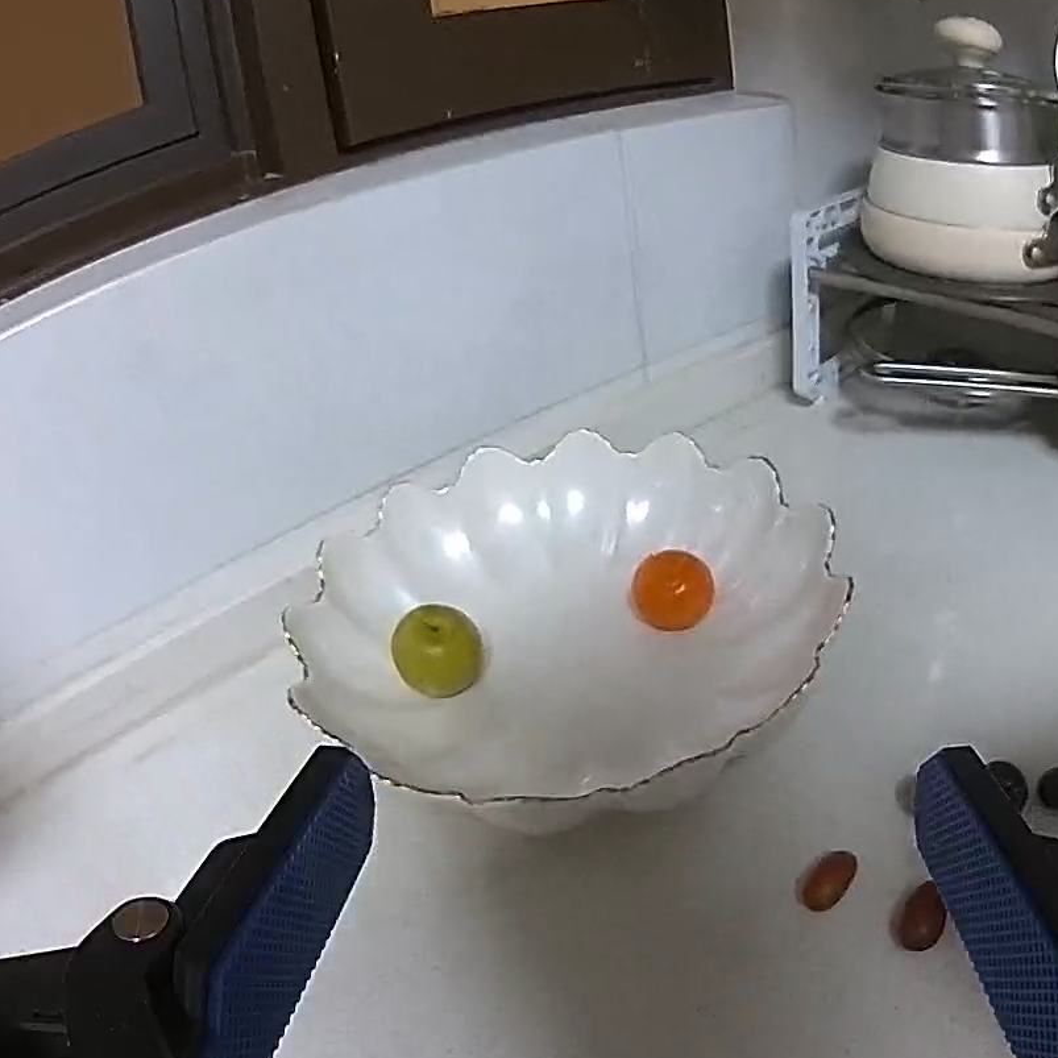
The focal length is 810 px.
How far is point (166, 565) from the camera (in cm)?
42.2
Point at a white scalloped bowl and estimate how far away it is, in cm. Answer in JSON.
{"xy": [589, 712], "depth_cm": 40.6}
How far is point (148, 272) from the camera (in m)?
0.35
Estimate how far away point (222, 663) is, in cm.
45.2
